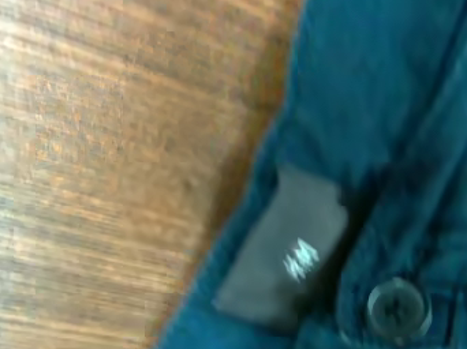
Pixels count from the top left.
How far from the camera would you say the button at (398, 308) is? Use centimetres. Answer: Somewhere near 12.9 centimetres.
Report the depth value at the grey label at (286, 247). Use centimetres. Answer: 11.7 centimetres from the camera.
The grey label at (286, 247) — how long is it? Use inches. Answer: 1.7 inches.
